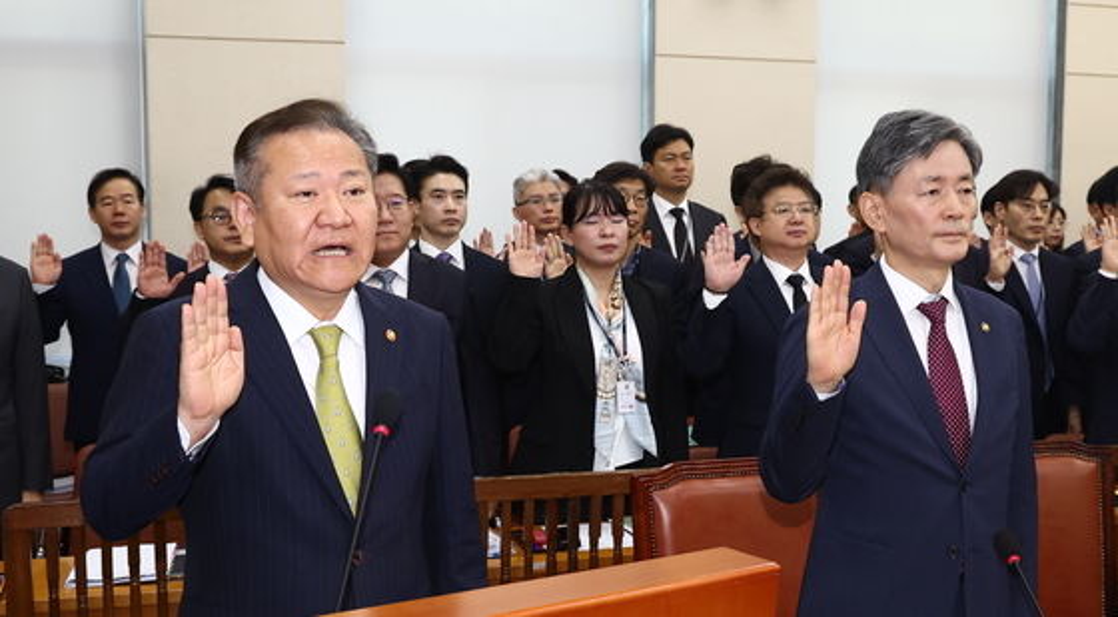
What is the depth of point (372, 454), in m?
1.47
